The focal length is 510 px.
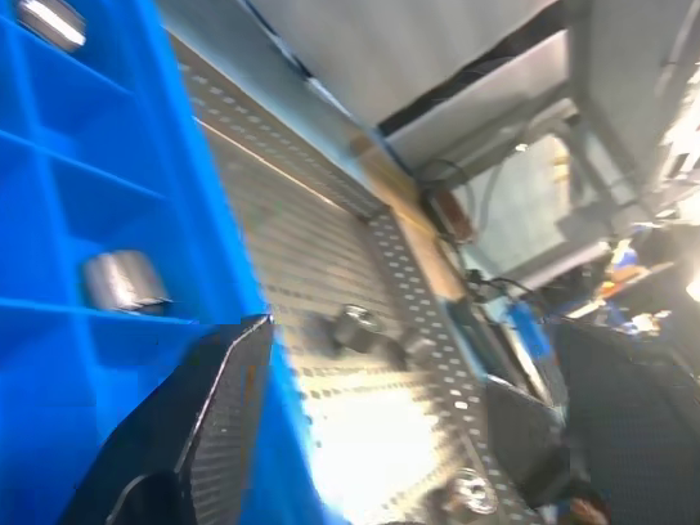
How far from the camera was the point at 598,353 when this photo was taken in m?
0.092

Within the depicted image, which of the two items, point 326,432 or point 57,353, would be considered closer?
point 57,353

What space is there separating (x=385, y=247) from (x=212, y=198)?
421 millimetres

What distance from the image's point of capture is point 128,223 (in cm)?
20.3

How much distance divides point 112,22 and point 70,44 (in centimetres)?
3.1

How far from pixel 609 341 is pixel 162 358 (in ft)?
0.495

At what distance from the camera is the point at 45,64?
194mm

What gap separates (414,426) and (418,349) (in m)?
0.080

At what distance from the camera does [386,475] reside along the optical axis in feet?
1.082

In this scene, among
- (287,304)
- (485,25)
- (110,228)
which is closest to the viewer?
(110,228)

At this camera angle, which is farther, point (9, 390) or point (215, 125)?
point (215, 125)

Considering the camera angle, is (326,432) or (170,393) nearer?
(170,393)

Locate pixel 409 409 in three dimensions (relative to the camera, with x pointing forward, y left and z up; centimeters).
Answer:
(42.9, -5.1, -12.5)

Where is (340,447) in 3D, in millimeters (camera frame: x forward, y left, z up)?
(299, 6, -109)

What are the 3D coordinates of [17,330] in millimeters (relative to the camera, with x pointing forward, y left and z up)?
(133, 86, -18)

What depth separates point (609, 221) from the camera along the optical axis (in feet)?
3.443

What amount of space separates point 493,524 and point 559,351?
1.284ft

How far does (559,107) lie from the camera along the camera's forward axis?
1177 mm

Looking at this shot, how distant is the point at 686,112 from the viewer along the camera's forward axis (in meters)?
0.717

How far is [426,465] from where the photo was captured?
392 millimetres

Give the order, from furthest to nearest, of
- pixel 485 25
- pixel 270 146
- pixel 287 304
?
pixel 485 25, pixel 270 146, pixel 287 304

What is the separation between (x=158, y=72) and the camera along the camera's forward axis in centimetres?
22.5

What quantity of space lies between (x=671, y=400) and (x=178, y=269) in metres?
0.165
